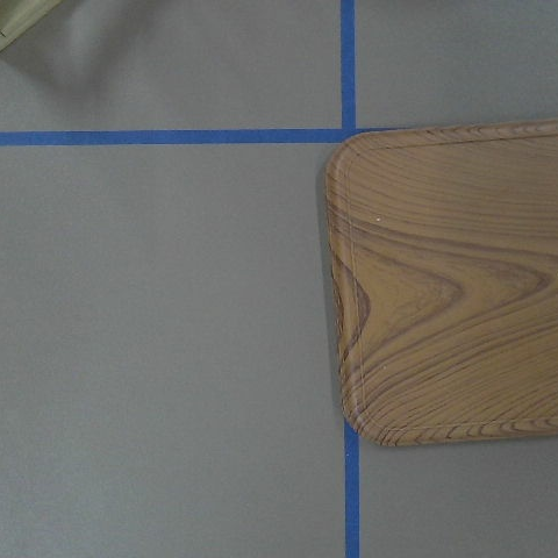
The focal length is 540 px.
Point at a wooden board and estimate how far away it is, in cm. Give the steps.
Location: (481, 237)
Opposite edges: (475, 127), (498, 437)
Apparent size = √((498 − 475)² + (437 − 127)²) = 311 px
Actual size ≈ 21.1 cm
Depth = focal length × actual size / apparent size = 540 × 21.1 / 311 = 36.6 cm
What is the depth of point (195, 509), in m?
0.38
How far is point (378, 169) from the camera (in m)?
0.37
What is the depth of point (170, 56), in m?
0.39
